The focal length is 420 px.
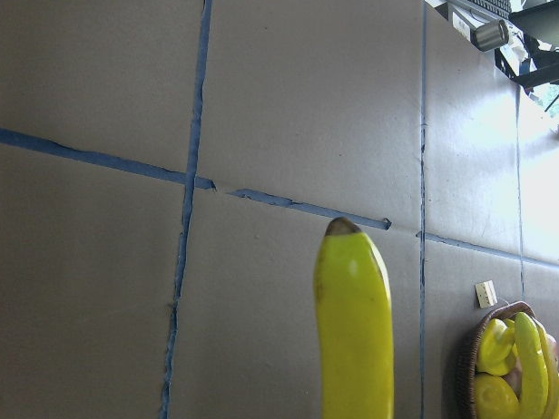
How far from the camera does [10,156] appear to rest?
0.930 feet

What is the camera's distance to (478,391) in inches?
24.20

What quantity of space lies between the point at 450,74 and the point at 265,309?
1.848ft

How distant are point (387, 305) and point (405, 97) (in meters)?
0.54

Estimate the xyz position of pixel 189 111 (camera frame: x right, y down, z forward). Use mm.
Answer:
(-81, -89, 380)

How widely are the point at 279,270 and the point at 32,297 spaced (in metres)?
0.22

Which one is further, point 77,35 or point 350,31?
point 350,31

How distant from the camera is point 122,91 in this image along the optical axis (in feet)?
1.12

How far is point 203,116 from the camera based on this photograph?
0.39 metres

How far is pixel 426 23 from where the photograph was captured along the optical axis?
2.294ft

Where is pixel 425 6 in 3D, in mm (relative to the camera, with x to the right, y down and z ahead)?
(242, -337, 699)

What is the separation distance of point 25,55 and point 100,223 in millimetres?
128

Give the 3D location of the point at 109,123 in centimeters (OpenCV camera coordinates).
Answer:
(-13.3, -6.7, 33.1)

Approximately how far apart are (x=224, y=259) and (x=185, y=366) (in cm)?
9.7

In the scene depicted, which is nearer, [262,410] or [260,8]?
[262,410]

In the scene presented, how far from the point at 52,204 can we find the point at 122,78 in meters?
0.12

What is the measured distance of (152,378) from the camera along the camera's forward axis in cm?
33.4

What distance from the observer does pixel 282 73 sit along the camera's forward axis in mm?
463

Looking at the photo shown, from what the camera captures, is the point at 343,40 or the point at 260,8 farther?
the point at 343,40

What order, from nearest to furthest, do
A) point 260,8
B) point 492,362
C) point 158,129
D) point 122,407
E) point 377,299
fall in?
point 377,299, point 122,407, point 158,129, point 260,8, point 492,362

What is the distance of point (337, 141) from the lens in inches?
20.28

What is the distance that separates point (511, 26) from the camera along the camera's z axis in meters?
1.07

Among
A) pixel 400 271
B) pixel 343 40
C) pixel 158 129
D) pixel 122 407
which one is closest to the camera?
pixel 122 407
